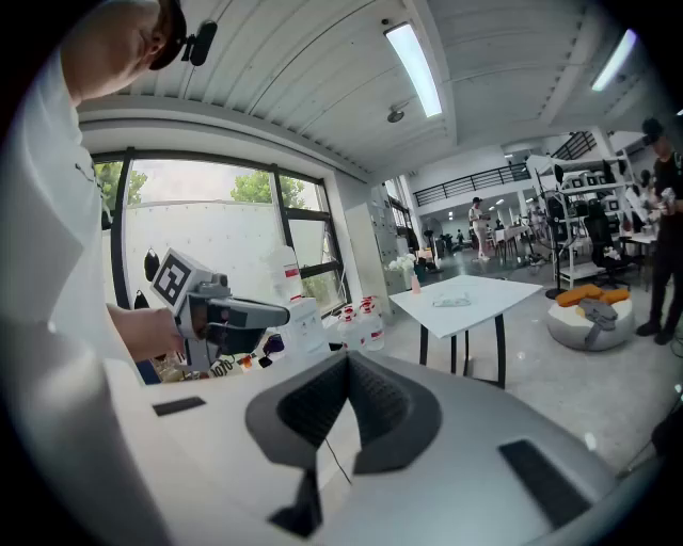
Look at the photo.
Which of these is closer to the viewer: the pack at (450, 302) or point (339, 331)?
That's the pack at (450, 302).

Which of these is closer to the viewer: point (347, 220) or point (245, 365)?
That's point (245, 365).

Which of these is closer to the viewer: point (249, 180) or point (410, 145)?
That's point (249, 180).

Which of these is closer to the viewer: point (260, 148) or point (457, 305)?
That's point (457, 305).

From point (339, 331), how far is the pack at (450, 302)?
Just about 1.23 metres.

